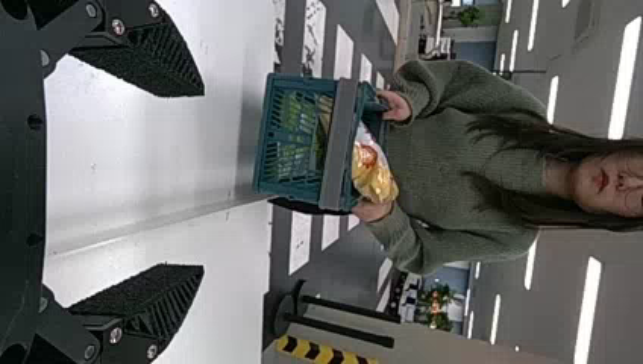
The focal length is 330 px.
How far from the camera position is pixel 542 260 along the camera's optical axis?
16.779 feet

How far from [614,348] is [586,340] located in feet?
1.55

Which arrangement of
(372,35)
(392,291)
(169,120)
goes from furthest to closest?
(392,291) → (372,35) → (169,120)

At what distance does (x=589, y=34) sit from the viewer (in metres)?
4.26

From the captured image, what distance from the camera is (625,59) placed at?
3226 millimetres

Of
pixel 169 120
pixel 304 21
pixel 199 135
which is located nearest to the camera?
pixel 169 120

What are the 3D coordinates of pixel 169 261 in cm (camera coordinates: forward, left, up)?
(48.1, 22.4, -11.9)

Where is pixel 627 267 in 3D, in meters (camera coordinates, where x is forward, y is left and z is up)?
(2.884, -2.700, -0.772)

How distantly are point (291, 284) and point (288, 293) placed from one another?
81 millimetres

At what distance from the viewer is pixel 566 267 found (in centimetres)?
413.8

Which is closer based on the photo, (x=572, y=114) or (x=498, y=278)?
(x=572, y=114)

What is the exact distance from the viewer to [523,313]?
5.68 m

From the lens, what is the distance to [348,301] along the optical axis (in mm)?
4678

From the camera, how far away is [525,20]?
8.16m

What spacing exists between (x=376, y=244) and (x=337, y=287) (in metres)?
2.40

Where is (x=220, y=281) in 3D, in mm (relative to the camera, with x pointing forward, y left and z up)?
(599, 184, -184)

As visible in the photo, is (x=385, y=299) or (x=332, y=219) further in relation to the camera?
(x=385, y=299)

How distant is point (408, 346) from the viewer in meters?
2.64

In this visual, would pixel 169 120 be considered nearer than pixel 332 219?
Yes

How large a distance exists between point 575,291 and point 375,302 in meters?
3.86

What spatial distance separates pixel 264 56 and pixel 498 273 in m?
9.24

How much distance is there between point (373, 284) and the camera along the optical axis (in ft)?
21.59

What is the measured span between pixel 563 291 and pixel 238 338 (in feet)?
16.04
